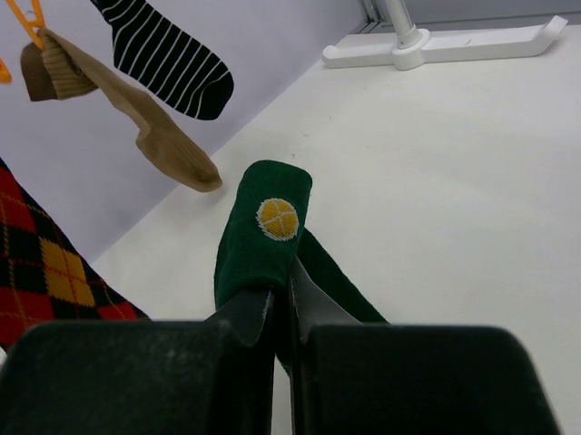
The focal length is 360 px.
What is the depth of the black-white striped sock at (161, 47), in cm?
39.3
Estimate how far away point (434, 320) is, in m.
0.26
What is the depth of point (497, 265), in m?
0.26
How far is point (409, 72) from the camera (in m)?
0.49
